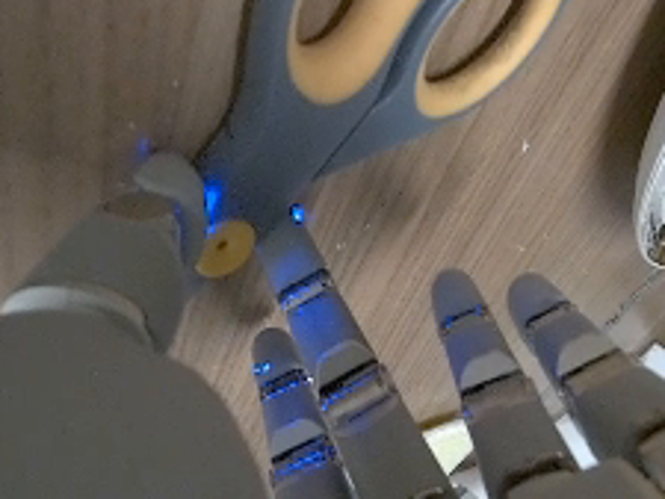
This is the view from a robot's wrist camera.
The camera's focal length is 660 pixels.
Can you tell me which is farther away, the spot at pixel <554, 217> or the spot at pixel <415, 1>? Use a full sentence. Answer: Of the two, the spot at pixel <554, 217> and the spot at pixel <415, 1>, the farther is the spot at pixel <554, 217>.
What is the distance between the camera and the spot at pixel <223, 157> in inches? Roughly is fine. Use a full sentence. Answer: In this image, the depth of the spot at pixel <223, 157> is roughly 6 inches.
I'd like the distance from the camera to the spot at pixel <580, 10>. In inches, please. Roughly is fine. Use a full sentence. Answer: The estimated depth of the spot at pixel <580, 10> from the camera is 8 inches.
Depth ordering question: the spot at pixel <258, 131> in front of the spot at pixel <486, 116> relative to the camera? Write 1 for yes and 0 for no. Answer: 1
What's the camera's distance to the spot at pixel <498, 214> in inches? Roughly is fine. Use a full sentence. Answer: Seen from the camera, the spot at pixel <498, 214> lies at a depth of 10 inches.
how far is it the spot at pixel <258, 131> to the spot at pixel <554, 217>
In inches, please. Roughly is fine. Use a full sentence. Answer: The straight-line distance between the spot at pixel <258, 131> and the spot at pixel <554, 217> is 7 inches.
